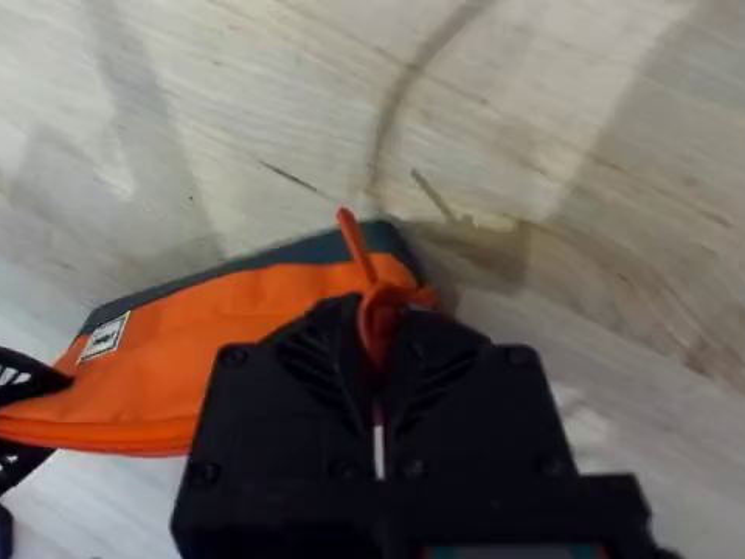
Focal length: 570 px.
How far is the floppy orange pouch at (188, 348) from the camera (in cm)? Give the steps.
Actual span ≈ 16.6 cm
Edges: (44, 445), (381, 220)
Apparent span = √((381 − 44)² + (445 − 220)²) = 405 px
Depth = focal length × actual span / apparent span = 570 × 16.6 / 405 = 23.4 cm
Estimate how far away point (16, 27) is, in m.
0.284
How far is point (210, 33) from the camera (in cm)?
24.7
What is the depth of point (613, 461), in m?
0.252
